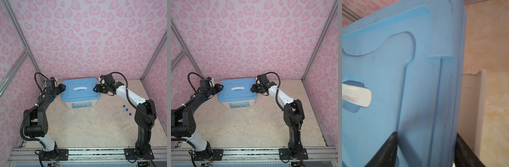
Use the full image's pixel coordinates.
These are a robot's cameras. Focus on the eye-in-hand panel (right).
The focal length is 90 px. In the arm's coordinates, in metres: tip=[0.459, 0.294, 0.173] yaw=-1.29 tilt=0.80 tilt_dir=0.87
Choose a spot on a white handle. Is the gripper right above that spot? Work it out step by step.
White handle: pixel (353, 94)
Spot straight below the gripper: (423, 137)
Offset right in the picture ~ -0.113 m
Offset up in the picture ~ 0.043 m
Picture right, in the arm's axes = (cos(yaw), sin(yaw)) = (cos(-1.29), sin(-1.29)) = (0.277, -0.961)
Picture up, in the arm's axes = (-sin(yaw), cos(yaw)) = (0.961, 0.277)
Move = offset right * picture right + offset up * picture up = -0.113 * (0.277, -0.961) + 0.043 * (0.961, 0.277) = (0.010, 0.121) m
New position = tip + move = (0.459, 0.294) + (0.010, 0.121) = (0.469, 0.415) m
Length of the move = sqrt(0.010**2 + 0.121**2) = 0.121 m
Lined up (within 0.02 m)? 0.121 >= 0.02, so no
